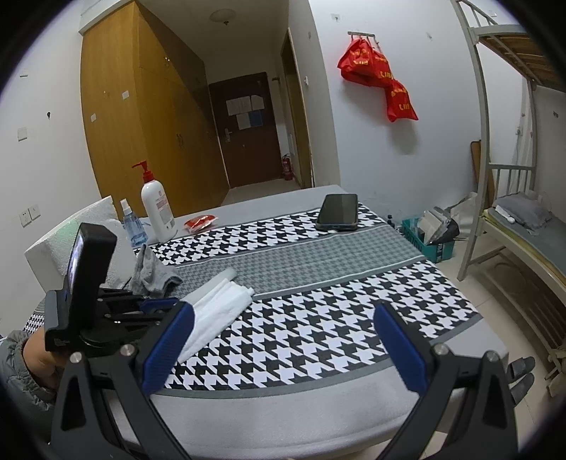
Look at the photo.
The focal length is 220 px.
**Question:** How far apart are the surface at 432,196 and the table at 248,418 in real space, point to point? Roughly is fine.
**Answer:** 188 cm

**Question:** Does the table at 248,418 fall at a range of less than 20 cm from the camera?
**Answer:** yep

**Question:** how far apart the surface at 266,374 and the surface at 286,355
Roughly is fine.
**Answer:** 3 cm

